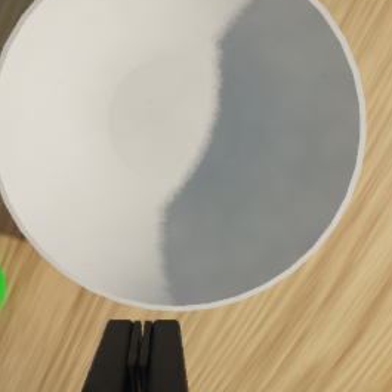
range to the bowl at 177,125: 10.0 inches
the point at 80,240 z-depth: 9.6 inches
the point at 269,111 distance from viewpoint: 9.9 inches
